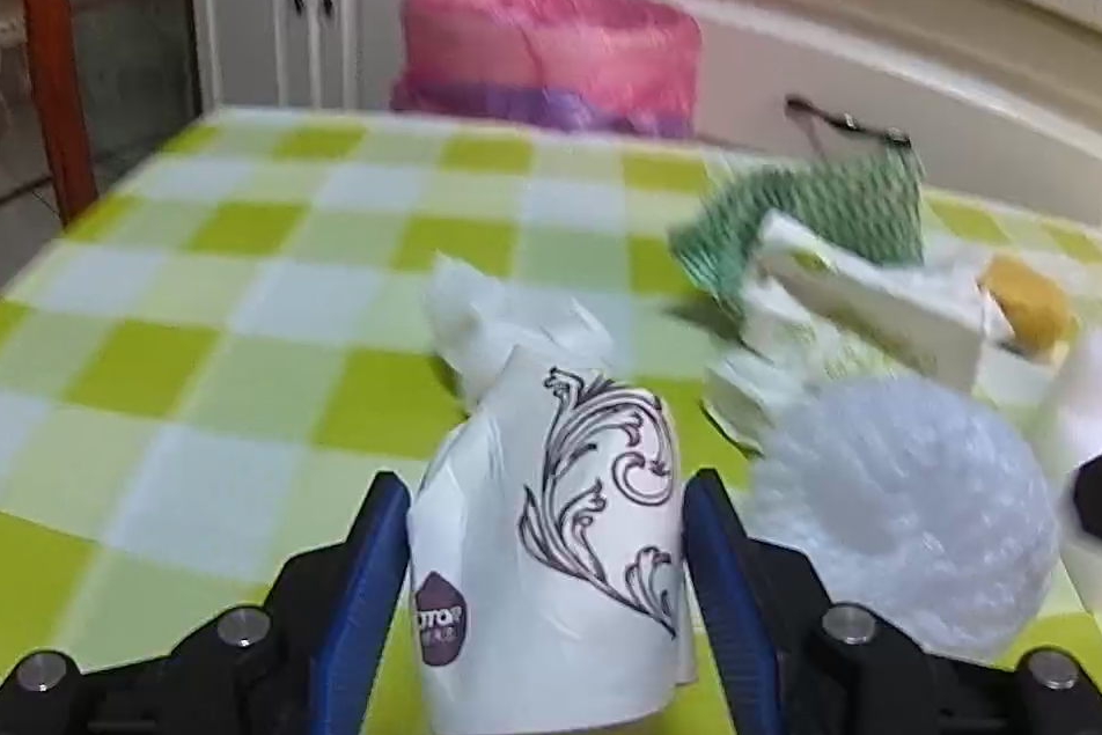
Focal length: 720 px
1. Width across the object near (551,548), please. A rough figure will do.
4 cm
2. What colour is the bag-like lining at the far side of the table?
It is mostly pink, with some purple lower down.
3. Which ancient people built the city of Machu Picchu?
The Inca built Machu Picchu.
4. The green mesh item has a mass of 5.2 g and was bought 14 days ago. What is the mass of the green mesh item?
5.2 g
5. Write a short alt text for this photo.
A gripper holds a white item with a dark scroll design above a table with a checked cloth and assorted objects on it.
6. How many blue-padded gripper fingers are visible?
Two blue-padded gripper fingers are visible.
